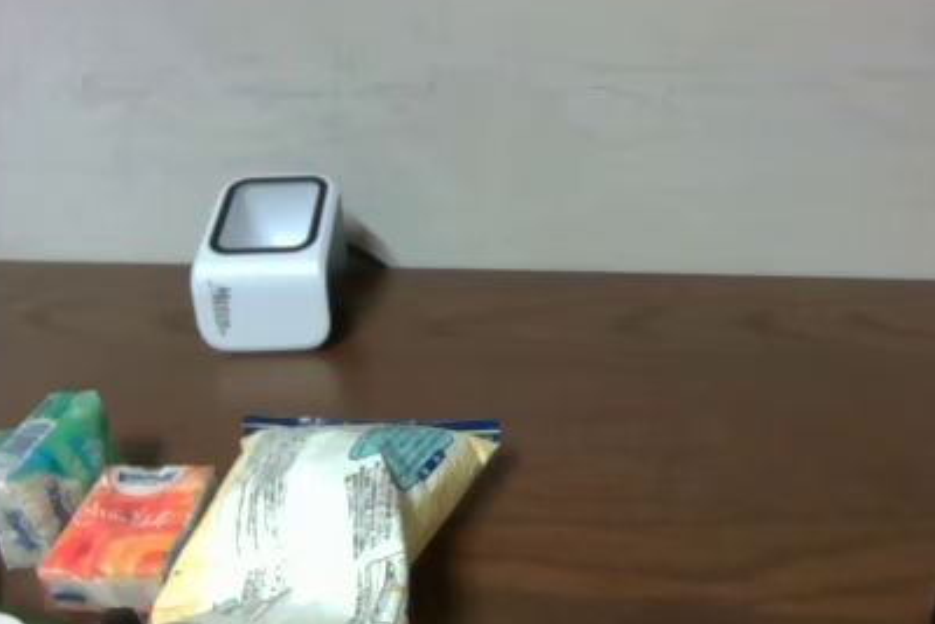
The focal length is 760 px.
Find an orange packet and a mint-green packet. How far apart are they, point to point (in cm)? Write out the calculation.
Orange packet: at (101, 566), depth ≈ 30.1 cm
Mint-green packet: at (29, 484), depth ≈ 32.0 cm
Gap across the image ≈ 5.1 cm
Depth gap = 32.0 - 30.1 = 1.9 cm
Straight-line distance = √(gap across the image² + depth gap²) = √(5.1² + 1.9²) = 5.4 cm
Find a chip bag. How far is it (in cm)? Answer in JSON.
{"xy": [279, 613], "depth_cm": 26.4}
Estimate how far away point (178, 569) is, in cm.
30.2
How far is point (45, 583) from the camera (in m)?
0.301
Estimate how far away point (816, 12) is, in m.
0.502
